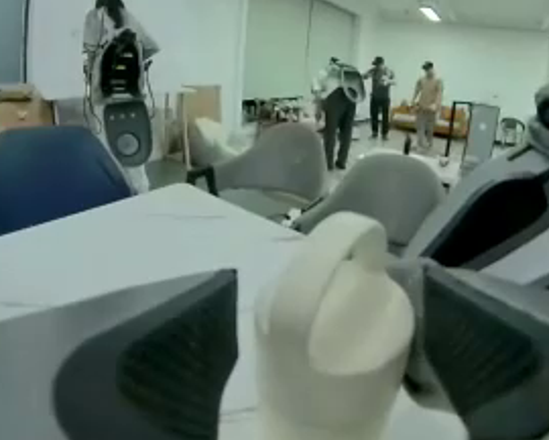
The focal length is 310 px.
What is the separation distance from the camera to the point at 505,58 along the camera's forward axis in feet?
12.220

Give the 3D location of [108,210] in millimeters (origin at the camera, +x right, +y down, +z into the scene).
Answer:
(-285, -4, 527)

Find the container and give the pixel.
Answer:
(334, 355)

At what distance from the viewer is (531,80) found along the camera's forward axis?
3646 mm

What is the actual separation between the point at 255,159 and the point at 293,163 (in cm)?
15.4

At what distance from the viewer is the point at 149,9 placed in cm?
239.0

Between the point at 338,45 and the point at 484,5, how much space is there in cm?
280.9

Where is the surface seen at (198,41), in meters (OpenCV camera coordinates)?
(-0.889, -1.822, 2.901)

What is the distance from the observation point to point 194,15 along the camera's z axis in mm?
2724

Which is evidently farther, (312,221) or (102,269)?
(312,221)

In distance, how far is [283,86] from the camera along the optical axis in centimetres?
425.0

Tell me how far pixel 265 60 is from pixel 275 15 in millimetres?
659

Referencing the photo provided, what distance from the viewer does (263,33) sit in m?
3.567

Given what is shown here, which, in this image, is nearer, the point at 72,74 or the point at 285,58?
the point at 72,74

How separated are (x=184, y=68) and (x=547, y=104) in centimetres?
338.0

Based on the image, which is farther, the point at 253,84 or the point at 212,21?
the point at 253,84

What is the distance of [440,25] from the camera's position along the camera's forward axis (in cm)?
406.0

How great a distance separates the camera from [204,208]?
0.568 metres
